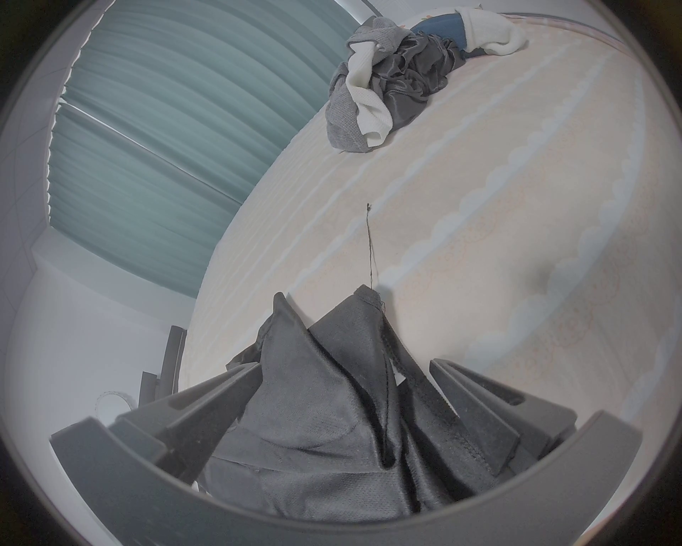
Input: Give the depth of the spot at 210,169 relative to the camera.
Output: About 119.8 centimetres from the camera.
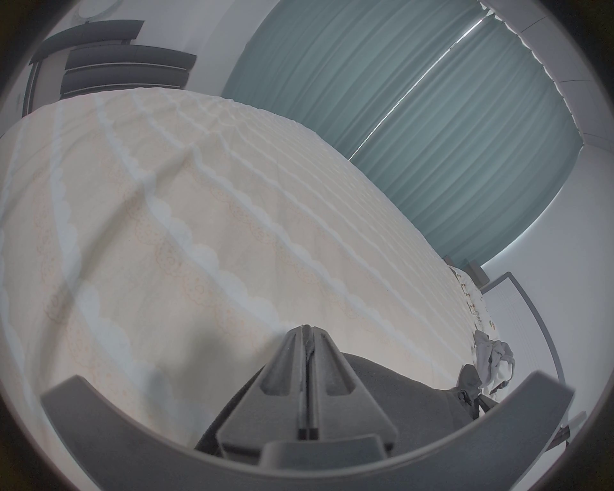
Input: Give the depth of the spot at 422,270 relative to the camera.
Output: About 43.1 centimetres from the camera.
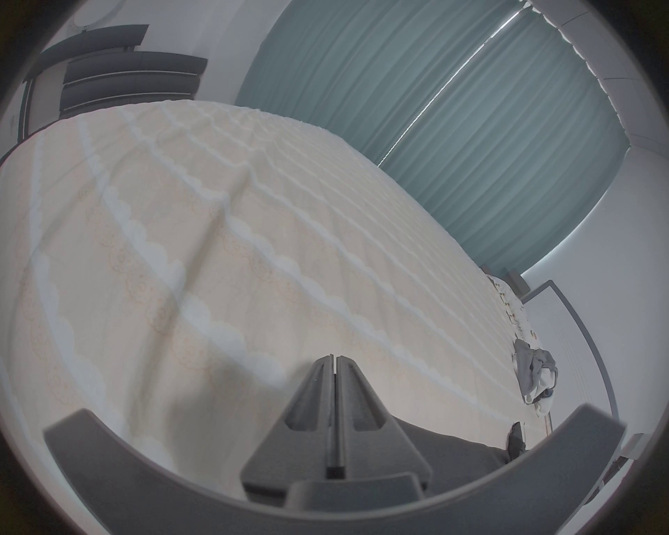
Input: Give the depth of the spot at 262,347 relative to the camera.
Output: About 10.2 centimetres from the camera.
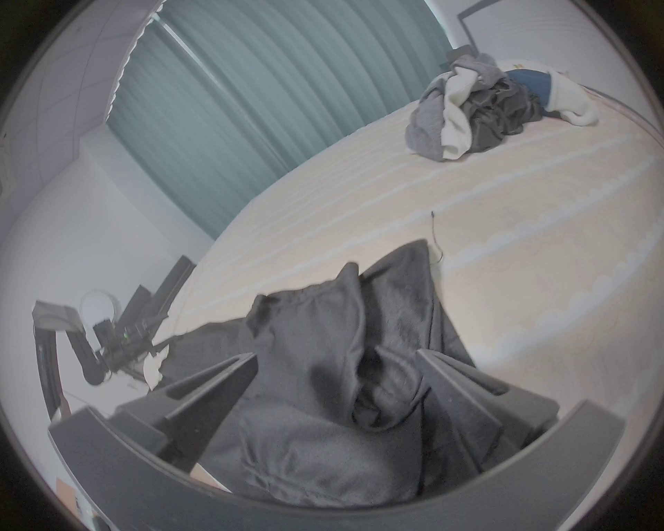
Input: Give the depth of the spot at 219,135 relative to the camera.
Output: About 132.2 centimetres from the camera.
